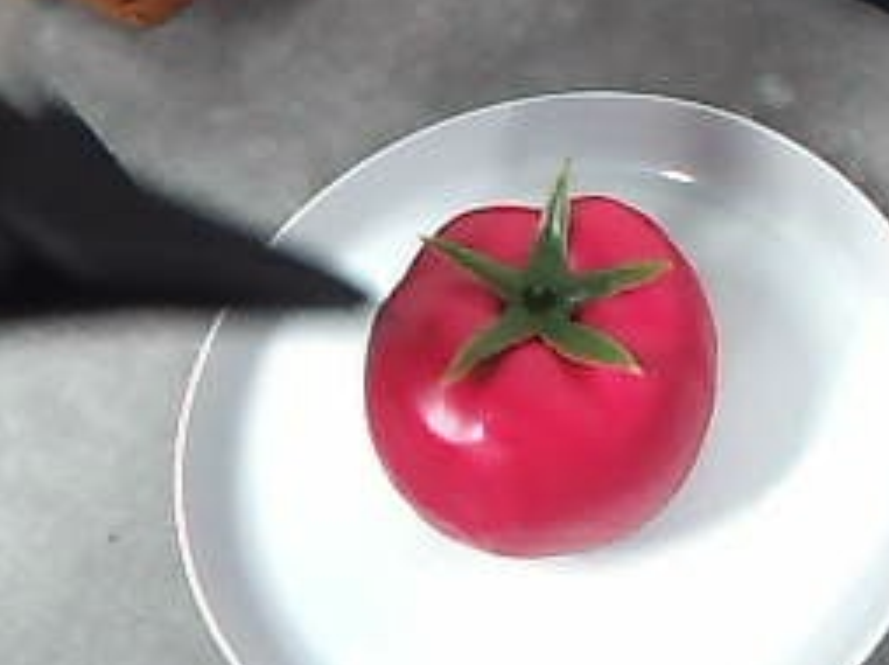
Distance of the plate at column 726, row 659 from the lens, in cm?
34.9 centimeters

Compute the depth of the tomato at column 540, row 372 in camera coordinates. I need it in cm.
32.6 centimeters

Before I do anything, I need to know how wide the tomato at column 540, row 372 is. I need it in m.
0.075 meters

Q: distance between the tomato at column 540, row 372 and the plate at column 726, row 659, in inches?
3.2 inches

